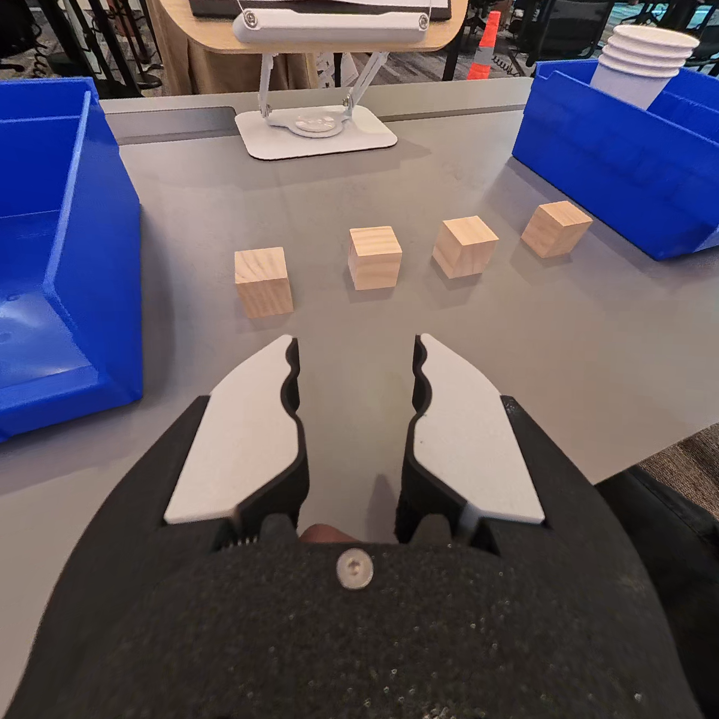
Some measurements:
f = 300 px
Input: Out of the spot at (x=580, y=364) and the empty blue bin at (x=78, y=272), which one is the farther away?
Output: The spot at (x=580, y=364)
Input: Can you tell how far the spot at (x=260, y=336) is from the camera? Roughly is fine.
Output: 25 centimeters
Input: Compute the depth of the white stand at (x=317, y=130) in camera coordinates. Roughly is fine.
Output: 45 centimeters
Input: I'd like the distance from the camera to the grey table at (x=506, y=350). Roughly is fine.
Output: 25 centimeters
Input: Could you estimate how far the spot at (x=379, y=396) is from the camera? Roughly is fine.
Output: 22 centimeters
